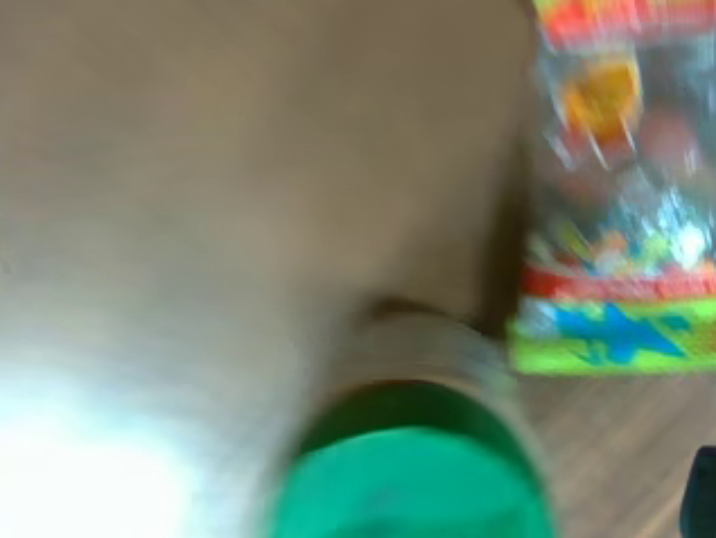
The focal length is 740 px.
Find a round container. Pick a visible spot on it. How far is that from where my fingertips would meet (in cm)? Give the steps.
Where the fingertips would meet: at (328, 479), depth: about 9.5 cm
Round container: at (414, 532), depth: about 15.2 cm
Ahead = object depth - fingertip depth = 15.2 - 9.5 = 5.7 cm
Right of the fingertips: about 1.8 cm
Down from the fingertips: about 3.2 cm
Total distance = sqrt(ahead^2 + right^2 + down^2) = sqrt(5.7^2 + 1.8^2 + 3.2^2) = 6.8 cm
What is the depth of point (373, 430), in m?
0.154
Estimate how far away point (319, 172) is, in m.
0.236
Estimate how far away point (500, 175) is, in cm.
22.8
